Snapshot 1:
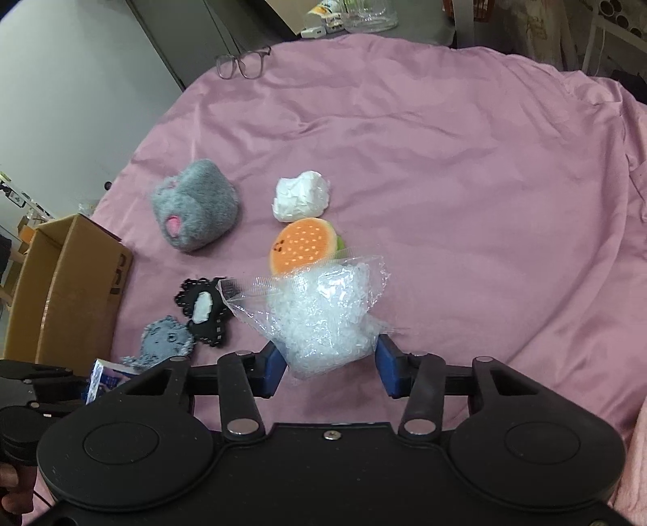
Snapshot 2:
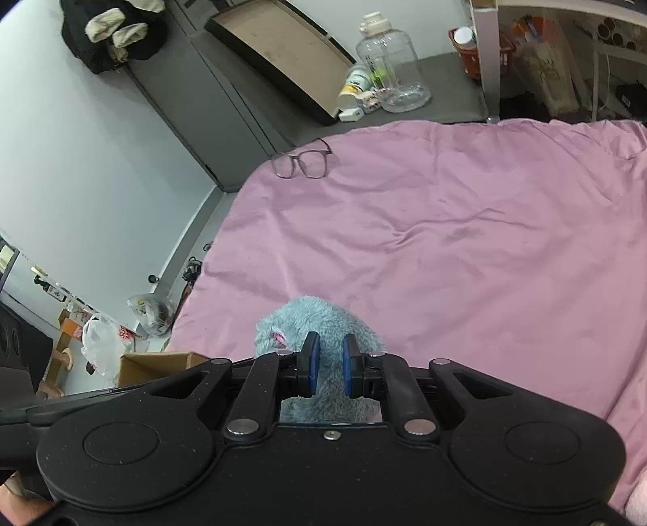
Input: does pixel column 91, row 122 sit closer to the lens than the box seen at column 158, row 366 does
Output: No.
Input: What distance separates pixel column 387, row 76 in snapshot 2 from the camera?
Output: 54.4 centimetres.
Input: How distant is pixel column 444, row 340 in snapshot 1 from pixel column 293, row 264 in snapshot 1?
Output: 11.0 centimetres.
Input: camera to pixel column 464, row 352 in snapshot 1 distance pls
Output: 16.9 centimetres.
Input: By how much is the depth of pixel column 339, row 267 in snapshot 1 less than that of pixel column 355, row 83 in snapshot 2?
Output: 53.2 centimetres.
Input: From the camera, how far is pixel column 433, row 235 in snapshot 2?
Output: 33.8 centimetres.
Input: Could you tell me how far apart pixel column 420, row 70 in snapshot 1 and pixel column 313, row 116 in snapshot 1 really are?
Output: 14.9 centimetres.
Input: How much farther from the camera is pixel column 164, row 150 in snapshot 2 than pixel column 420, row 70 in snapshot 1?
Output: 97.5 centimetres.
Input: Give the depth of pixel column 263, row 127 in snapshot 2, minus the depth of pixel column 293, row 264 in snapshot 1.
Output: 97.7 centimetres.
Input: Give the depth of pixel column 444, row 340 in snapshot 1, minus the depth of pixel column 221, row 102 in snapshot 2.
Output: -92.0 centimetres.
